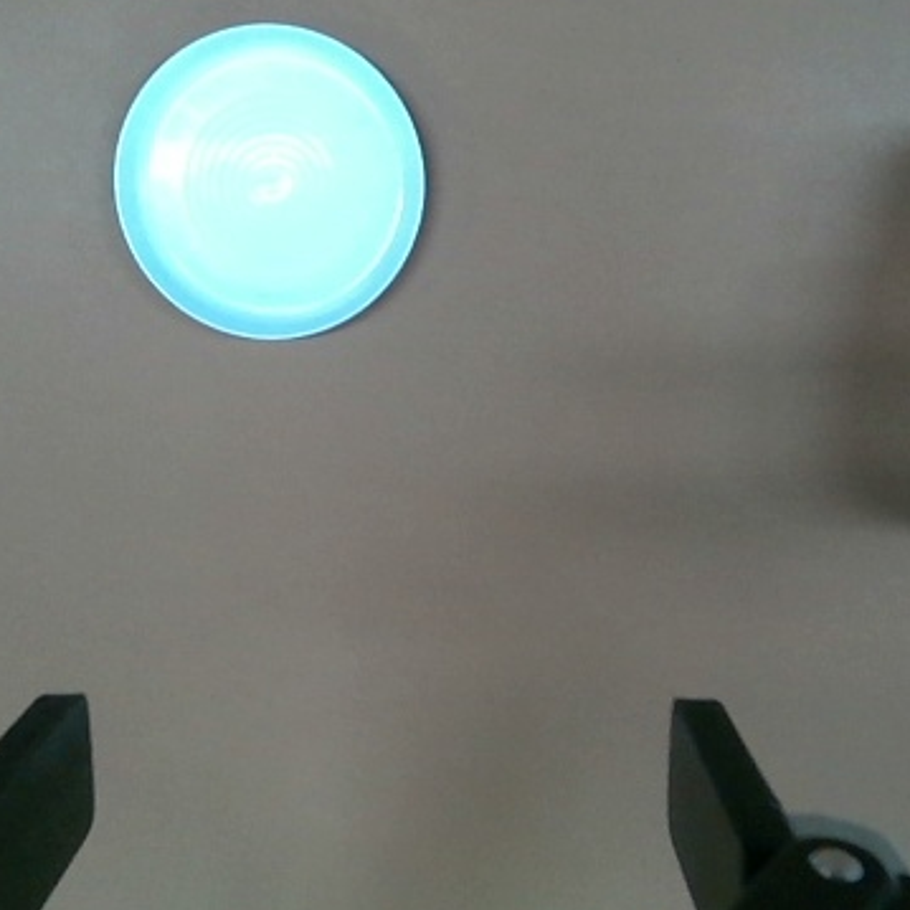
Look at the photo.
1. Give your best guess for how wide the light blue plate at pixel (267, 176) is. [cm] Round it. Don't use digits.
Nineteen centimetres
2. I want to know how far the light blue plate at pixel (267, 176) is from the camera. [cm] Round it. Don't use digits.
Sixty centimetres
